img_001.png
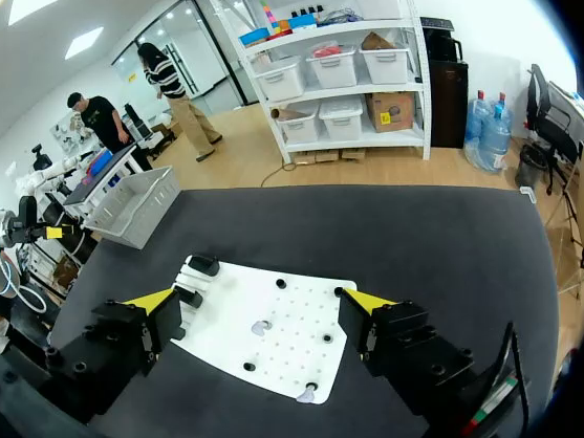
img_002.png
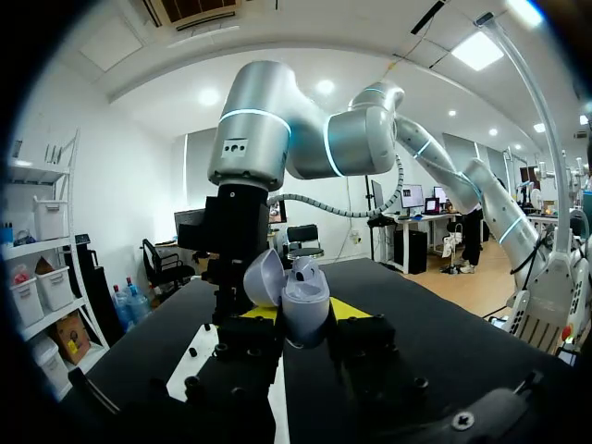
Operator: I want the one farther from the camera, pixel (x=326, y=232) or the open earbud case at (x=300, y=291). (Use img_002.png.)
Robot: Pixel (x=326, y=232).
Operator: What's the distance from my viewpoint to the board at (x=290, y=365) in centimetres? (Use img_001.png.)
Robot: 21.8 cm.
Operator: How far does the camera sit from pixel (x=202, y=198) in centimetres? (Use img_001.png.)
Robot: 51.0 cm.
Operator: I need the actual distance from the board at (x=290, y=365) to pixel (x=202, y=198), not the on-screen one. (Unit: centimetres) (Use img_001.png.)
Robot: 42.7 cm.
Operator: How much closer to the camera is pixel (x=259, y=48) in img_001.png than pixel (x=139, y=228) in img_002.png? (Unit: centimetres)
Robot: 71.6 cm.
